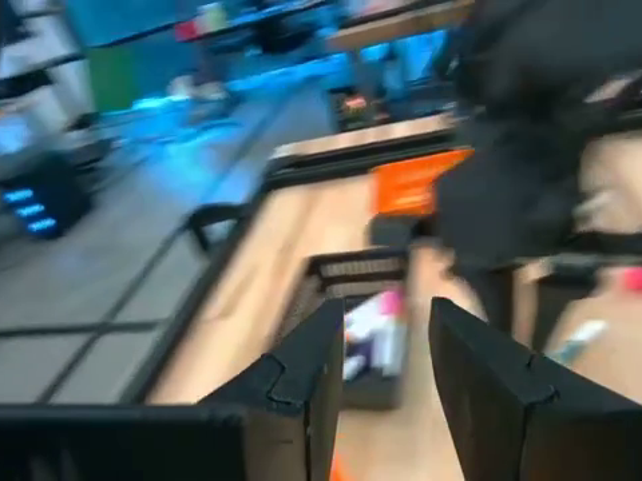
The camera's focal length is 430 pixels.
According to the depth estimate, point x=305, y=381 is 2.5 inches from the camera.
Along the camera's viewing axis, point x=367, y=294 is 17.2 inches out.
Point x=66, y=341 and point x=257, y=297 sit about 77.7 inches from each other.
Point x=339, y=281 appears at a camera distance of 17.3 inches.
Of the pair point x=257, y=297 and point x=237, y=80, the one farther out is point x=237, y=80.
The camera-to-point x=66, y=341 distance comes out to 82.0 inches.
